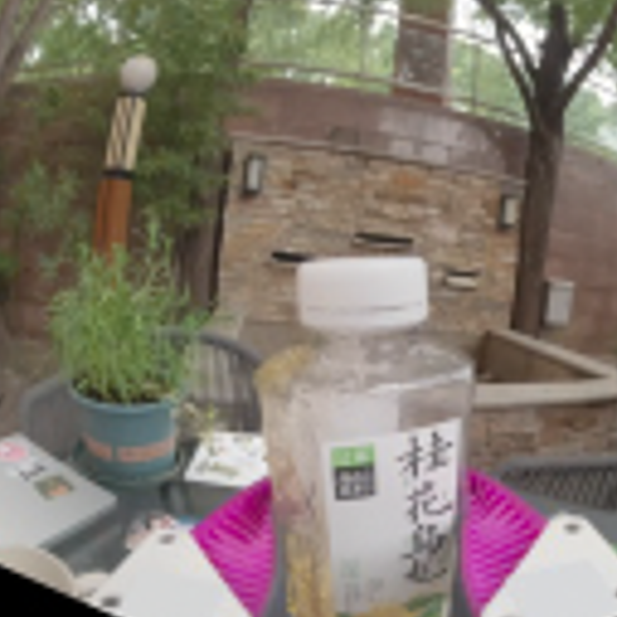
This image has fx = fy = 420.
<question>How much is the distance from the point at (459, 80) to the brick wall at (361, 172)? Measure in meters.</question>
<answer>about 1.37 meters</answer>
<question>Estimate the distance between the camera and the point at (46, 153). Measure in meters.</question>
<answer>about 2.53 meters</answer>
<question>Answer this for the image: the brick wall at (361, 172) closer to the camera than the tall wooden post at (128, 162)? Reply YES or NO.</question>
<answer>NO</answer>
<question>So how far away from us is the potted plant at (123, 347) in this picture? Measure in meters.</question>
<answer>about 0.42 meters</answer>
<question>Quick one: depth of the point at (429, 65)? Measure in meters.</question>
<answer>about 3.28 meters</answer>
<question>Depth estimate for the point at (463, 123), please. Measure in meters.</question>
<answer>about 3.36 meters</answer>
